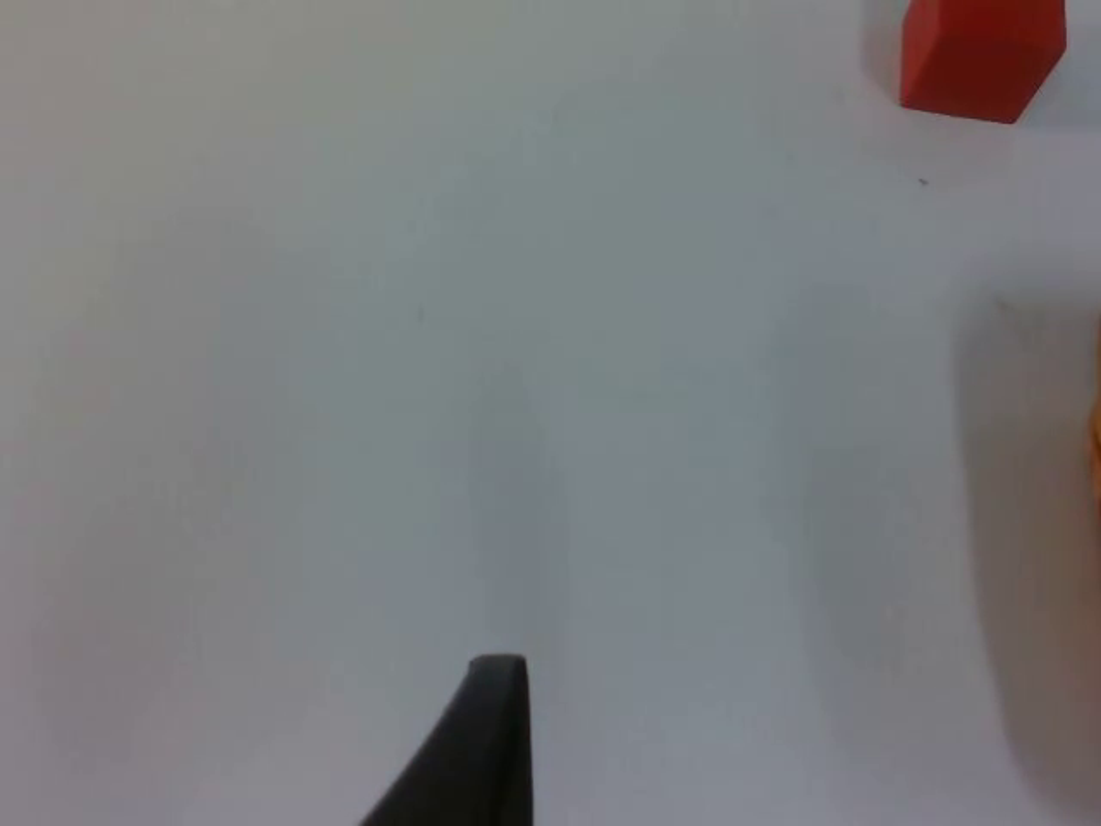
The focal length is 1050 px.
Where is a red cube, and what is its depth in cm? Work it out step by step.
Pixel: (976, 55)
Endpoints: (904, 61), (1057, 61)
Span in pixels = 1057 - 904 = 153 px
Physical span ≈ 5.9 cm
Depth = focal length · physical span / span in pixels = 1050 · 5.9 / 153 = 40.5 cm
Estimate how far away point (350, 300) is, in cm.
41.3
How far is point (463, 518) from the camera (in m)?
0.383
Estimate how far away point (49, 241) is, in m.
0.418
